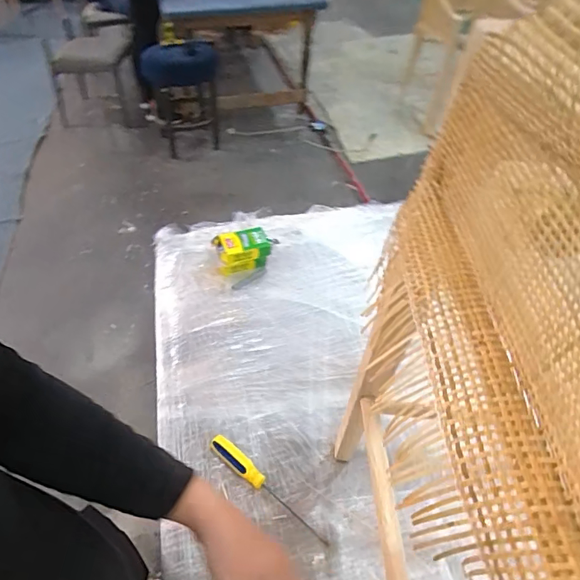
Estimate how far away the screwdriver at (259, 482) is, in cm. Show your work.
Opposite edges: (212, 438), (327, 547)
Real size across the line of sight ≈ 26.1 cm
Apparent size = √((327 - 212)² + (547 - 438)²) = 158 px
Focal length ≈ 450 px
Distance from the camera = focal length · real size / apparent size = 450 · 26.1 / 158 = 74.3 cm
